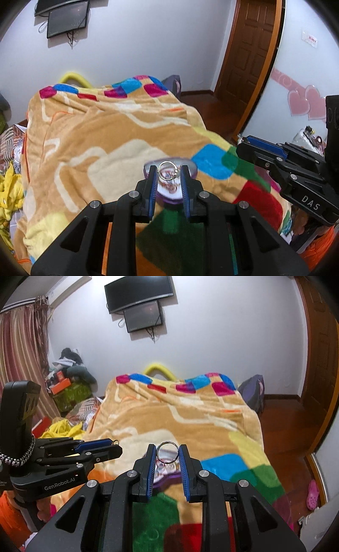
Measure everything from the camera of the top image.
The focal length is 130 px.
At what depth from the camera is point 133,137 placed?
0.992 feet

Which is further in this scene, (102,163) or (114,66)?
(114,66)

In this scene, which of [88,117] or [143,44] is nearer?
[88,117]

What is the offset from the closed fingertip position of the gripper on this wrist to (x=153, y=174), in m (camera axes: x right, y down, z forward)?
(-0.013, -0.004, -0.025)

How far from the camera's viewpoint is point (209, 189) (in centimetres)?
23.3

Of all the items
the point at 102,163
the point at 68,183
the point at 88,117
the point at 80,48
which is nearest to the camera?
the point at 68,183

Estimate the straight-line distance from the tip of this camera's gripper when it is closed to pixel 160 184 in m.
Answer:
0.095

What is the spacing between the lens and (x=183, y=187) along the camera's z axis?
3.64 inches

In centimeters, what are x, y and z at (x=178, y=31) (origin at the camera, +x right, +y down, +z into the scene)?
(9.4, -122.2, 113.8)

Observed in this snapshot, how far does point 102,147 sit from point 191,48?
1689 millimetres

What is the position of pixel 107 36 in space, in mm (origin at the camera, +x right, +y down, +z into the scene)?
(-582, -952, 844)

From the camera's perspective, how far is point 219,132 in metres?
1.387

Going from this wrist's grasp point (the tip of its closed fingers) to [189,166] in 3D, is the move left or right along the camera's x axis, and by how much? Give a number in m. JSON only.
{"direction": "right", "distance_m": 0.038}

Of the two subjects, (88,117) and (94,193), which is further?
(88,117)

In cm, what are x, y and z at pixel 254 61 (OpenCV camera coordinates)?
(113.5, -100.6, 125.1)

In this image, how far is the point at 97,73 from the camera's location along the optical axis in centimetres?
105.2

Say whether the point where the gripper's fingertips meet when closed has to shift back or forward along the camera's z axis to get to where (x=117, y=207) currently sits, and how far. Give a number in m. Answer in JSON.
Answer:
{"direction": "back", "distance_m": 0.066}

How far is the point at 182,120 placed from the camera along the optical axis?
1.559 ft

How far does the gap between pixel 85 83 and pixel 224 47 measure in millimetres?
1984

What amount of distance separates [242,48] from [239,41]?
11.1cm

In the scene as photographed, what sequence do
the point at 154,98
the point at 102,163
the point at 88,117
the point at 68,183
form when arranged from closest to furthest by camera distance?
the point at 68,183, the point at 102,163, the point at 88,117, the point at 154,98

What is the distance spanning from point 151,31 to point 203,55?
86.0 cm

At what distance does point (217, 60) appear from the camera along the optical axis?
174.7 cm

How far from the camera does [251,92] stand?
147.3cm

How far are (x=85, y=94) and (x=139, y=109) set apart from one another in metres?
0.299

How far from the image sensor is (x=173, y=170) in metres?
0.244

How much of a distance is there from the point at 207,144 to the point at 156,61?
1346 millimetres
